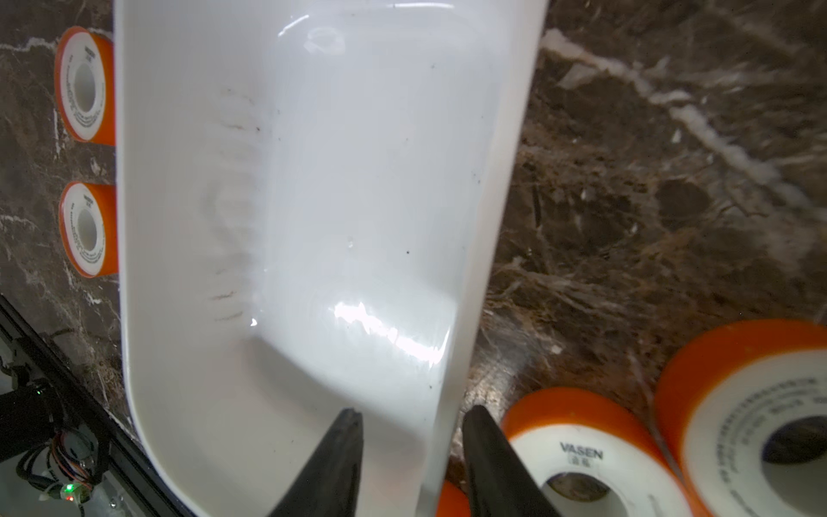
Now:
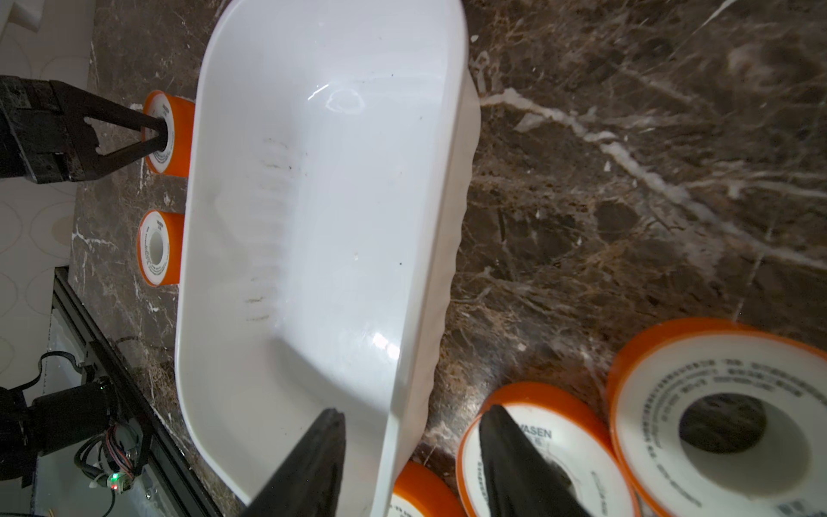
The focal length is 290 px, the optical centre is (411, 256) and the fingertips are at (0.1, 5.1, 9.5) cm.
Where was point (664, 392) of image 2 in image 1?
[748, 412]
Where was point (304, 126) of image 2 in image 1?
[274, 74]
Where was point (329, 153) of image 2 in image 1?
[310, 111]
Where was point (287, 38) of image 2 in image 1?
out of view
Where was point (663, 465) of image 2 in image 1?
[738, 491]
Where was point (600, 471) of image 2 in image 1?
[659, 495]
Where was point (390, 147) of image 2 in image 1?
[393, 105]
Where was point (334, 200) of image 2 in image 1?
[319, 172]
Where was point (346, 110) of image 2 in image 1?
[329, 50]
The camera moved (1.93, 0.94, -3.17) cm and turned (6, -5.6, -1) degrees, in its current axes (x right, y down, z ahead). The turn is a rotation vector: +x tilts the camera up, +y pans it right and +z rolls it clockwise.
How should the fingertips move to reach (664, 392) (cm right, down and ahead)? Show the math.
Same point in image 1: (748, 412)
Lens distortion: small
Without the rotation = (748, 412) rotated by (-6, 5.6, 1) degrees = (850, 487)
Disparity in x = 850 - 664 = 186 px
Pixels from centre = 850 - 411 = 439 px
Depth = (focal length × move right - pixels from centre × move ahead) / disparity = (290 × 1.93 - 439 × (-3.17)) / 186 = (559.7 - (-1391.63)) / 186 = 1951.33 / 186 = 10.5 cm
Right of the camera ≈ 9.2 cm
Down from the camera ≈ 4.6 cm
Offset = (right, down, depth) - fingertips = (9.2, 4.6, 10.5) - (0.1, 5.1, 9.5) = (9.1, -0.5, 1.0) cm
Is that point where the fingertips would close? no
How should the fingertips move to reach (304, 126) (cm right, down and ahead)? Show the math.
Same point in image 1: (274, 74)
Lens distortion: small
Without the rotation = (274, 74) rotated by (-6, 5.6, 1) degrees = (316, 118)
Disparity in x = 316 - 304 = 12 px
Pixels from centre = 316 - 411 = -95 px
Depth = (focal length × move right - pixels from centre × move ahead) / disparity = (290 × 1.93 - (-95) × (-3.17)) / 12 = (559.7 - 301.15) / 12 = 258.55 / 12 = 21.5 cm
Right of the camera ≈ -8.0 cm
Down from the camera ≈ -9.1 cm
Offset = (right, down, depth) - fingertips = (-8.0, -9.1, 21.5) - (0.1, 5.1, 9.5) = (-8.1, -14.2, 12.0) cm
Is that point where the fingertips would close? no
